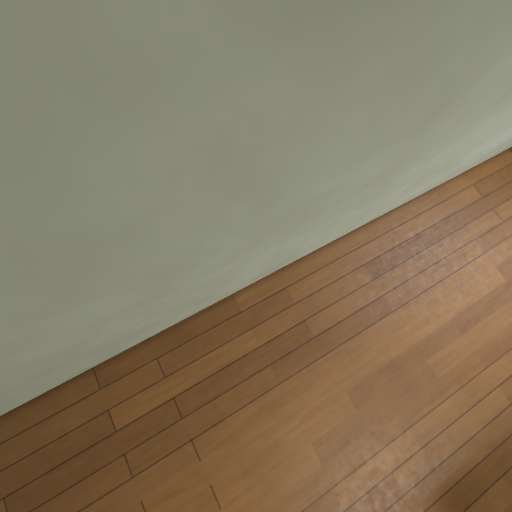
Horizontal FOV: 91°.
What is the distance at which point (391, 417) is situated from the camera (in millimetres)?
1507

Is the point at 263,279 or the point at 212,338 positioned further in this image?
the point at 263,279

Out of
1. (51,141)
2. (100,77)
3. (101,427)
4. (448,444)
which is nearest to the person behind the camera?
(100,77)

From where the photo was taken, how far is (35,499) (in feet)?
4.131

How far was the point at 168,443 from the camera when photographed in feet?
4.506

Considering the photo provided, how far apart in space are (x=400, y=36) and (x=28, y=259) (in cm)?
52.7

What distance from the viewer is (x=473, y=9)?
31.5 centimetres

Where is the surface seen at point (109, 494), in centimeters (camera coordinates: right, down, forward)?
(-75.4, 122.7, 129.0)

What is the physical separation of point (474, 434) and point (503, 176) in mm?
1987

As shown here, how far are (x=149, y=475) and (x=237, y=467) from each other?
464mm

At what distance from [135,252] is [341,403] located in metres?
1.564

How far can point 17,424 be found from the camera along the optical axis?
1.339 m

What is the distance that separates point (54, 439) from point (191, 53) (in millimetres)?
1905

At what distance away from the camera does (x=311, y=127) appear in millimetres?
370

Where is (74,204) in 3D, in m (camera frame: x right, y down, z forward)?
(-0.198, -0.056, 0.274)

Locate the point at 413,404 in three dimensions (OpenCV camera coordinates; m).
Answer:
(0.966, 0.911, 1.538)

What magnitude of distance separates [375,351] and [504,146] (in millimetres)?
1837

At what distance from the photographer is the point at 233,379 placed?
149.0 centimetres

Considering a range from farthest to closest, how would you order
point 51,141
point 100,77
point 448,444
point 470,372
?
point 470,372 → point 448,444 → point 51,141 → point 100,77

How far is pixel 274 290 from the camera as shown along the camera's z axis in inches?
65.40

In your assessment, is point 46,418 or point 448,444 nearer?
point 46,418

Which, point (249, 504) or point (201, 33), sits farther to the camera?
point (249, 504)

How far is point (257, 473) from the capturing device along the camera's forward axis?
1.370m
